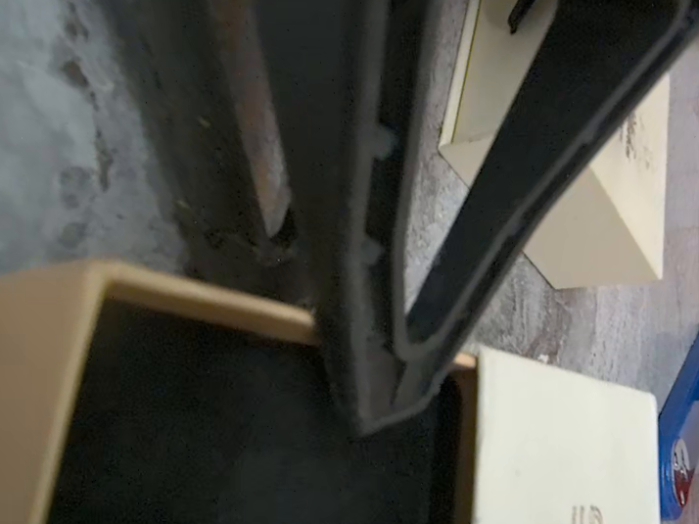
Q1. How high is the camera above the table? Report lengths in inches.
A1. 3.6

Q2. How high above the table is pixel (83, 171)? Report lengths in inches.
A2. 0.0

